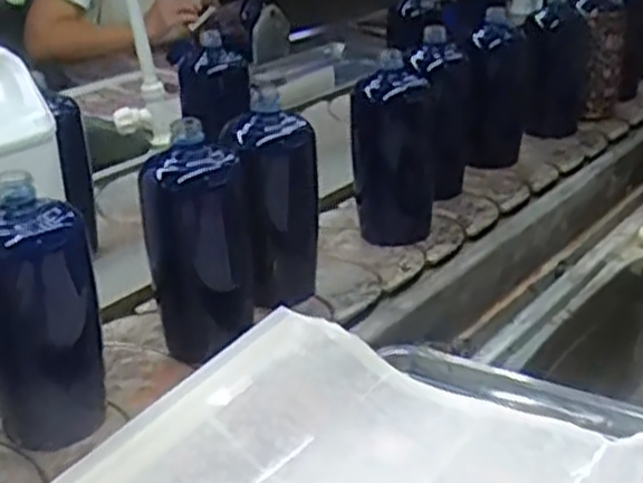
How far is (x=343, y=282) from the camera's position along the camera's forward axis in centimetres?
85.3

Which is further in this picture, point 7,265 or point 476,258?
point 476,258

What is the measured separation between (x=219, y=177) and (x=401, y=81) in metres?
0.275

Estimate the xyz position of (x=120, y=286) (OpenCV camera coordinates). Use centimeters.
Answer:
(-22.5, 5.0, 99.3)

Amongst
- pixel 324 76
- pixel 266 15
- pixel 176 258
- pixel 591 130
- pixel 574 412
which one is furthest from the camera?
pixel 266 15

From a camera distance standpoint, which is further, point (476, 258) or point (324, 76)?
point (324, 76)

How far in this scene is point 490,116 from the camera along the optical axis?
1.182 metres

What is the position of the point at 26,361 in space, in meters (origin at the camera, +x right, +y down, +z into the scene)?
(-0.206, 0.084, 0.621)

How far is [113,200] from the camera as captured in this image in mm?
1067

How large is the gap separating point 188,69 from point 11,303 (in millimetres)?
521

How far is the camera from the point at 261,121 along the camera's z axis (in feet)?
2.550

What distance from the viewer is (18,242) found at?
58.2 cm

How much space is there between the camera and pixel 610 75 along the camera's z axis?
1326 mm

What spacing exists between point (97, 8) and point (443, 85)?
1053 mm

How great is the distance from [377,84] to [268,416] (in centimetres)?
39.7

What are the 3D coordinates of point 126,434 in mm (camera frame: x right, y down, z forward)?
(-125, 124, 573)

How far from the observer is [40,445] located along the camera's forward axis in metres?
0.644

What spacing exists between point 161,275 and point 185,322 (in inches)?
1.74

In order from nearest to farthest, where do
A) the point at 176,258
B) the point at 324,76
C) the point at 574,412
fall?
1. the point at 574,412
2. the point at 176,258
3. the point at 324,76

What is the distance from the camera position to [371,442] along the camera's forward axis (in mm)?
629

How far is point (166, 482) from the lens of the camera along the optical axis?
1.855ft

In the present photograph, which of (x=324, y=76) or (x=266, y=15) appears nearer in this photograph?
(x=324, y=76)

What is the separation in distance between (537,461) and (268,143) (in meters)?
0.348
